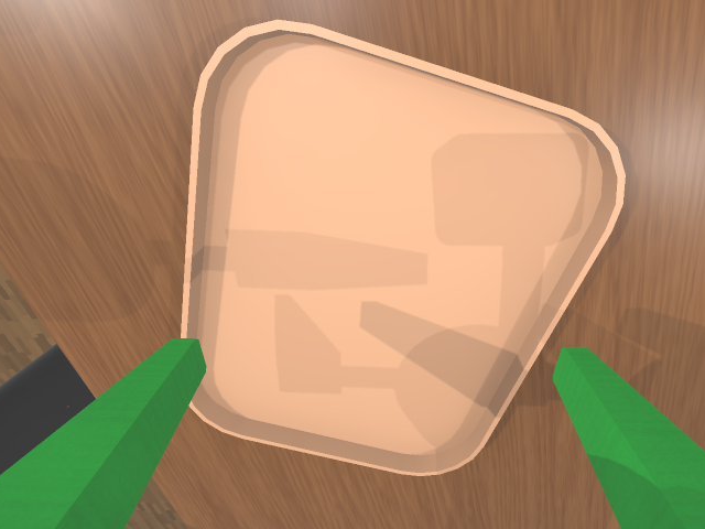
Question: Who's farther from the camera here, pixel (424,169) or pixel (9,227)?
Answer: Pixel (9,227)

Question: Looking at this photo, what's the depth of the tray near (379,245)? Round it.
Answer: 15 cm

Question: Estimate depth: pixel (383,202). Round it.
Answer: 15 cm

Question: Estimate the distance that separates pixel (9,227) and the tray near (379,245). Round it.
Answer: 16 cm

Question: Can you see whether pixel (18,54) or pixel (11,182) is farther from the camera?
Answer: Pixel (11,182)

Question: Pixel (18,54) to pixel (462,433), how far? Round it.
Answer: 25 cm

